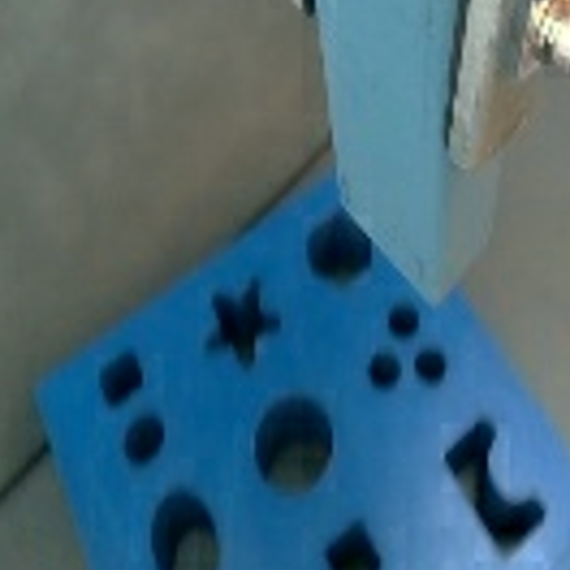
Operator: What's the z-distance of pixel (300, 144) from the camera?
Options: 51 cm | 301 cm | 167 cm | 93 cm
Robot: 51 cm
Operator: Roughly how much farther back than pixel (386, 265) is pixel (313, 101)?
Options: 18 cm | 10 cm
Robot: 10 cm
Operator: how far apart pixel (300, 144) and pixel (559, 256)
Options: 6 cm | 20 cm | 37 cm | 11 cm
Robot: 20 cm
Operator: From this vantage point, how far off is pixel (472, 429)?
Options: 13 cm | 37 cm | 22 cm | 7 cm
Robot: 37 cm
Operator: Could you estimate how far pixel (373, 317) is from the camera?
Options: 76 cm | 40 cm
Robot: 40 cm
